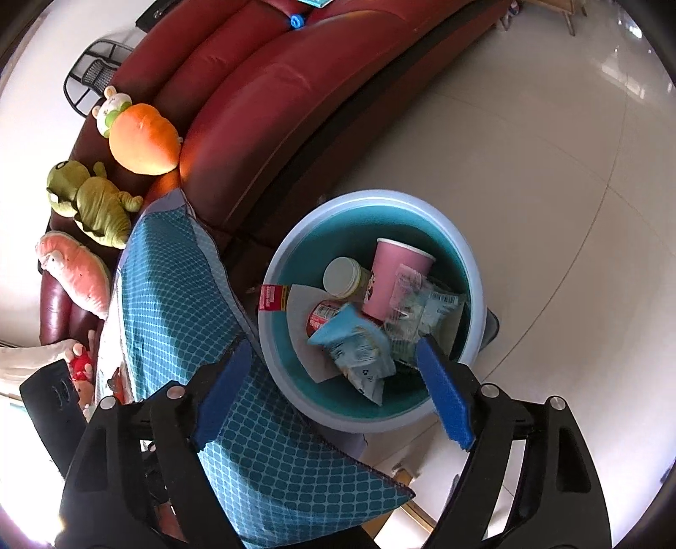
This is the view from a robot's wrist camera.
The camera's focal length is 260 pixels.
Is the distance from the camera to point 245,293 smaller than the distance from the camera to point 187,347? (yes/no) No
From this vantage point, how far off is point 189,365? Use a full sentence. Along the camera's viewing axis, point 189,365 is 24.5 centimetres out.
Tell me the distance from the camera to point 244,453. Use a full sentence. Point 244,453 is at a depth of 18.8 centimetres.
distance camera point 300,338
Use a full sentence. From the look of it, point 300,338 is 29.3 centimetres from the camera.
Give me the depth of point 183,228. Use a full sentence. The depth of point 183,228 is 49.3 centimetres.
